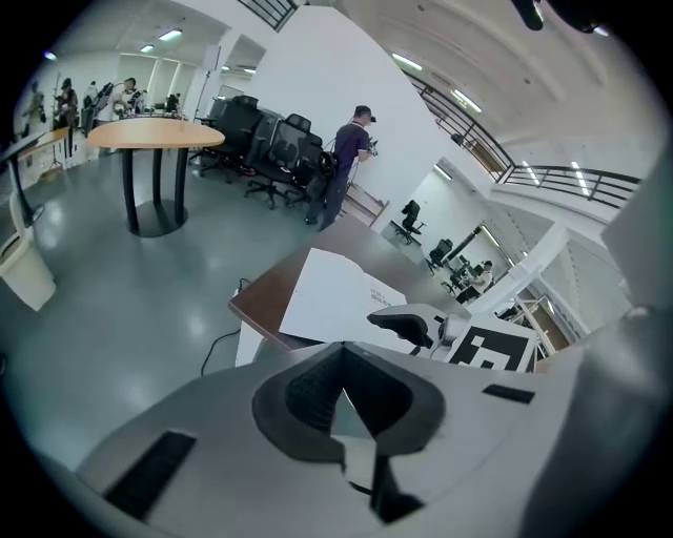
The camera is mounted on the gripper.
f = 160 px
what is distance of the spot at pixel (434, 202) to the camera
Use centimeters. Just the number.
447.7
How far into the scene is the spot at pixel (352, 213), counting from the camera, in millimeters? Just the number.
2689
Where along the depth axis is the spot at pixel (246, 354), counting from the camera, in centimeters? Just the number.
38.4
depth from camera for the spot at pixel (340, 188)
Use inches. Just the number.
69.3
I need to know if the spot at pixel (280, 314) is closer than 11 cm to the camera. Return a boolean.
False
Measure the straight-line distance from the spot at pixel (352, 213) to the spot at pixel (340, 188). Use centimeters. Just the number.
95.4
